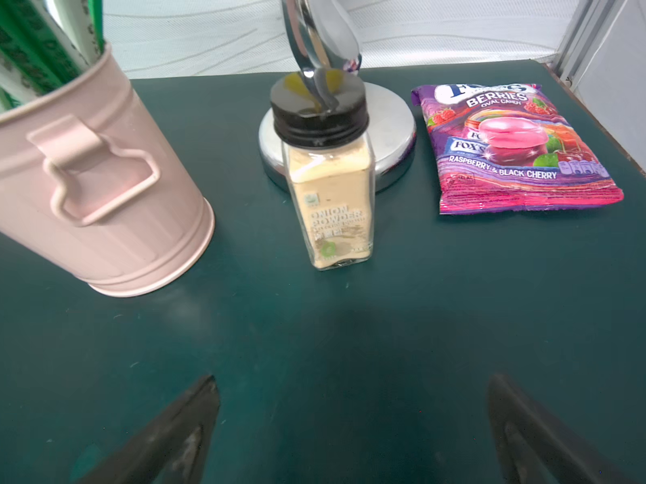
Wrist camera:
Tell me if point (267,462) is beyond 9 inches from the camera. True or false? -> false
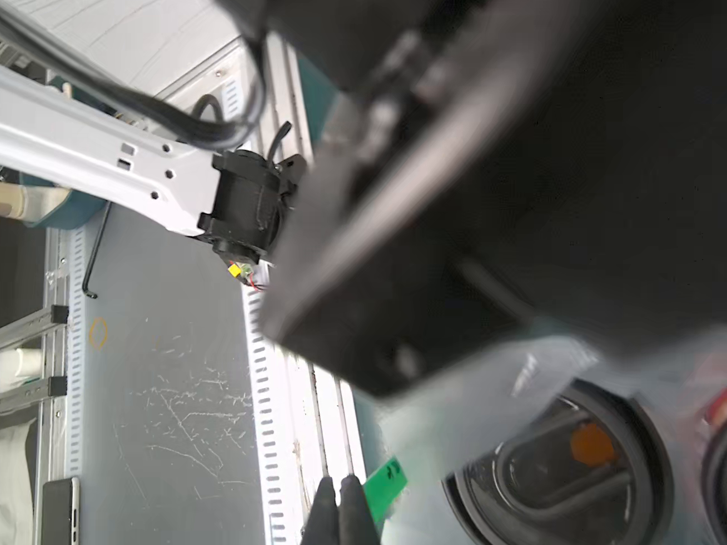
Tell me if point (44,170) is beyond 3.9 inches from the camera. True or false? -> true
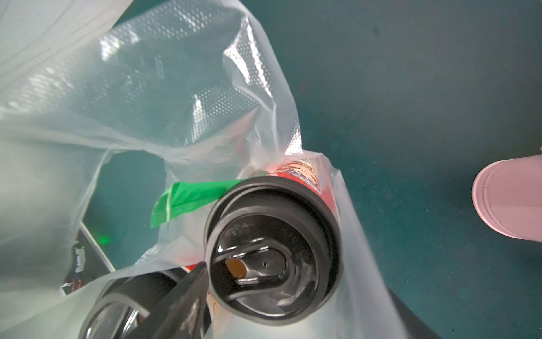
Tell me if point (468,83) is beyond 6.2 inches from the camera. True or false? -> true
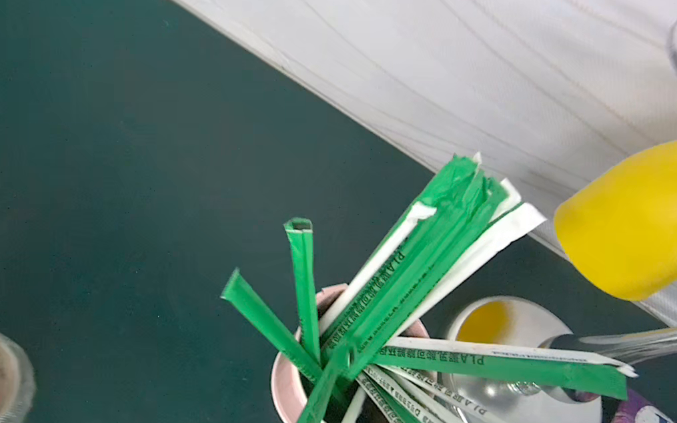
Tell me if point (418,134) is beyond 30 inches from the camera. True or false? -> false
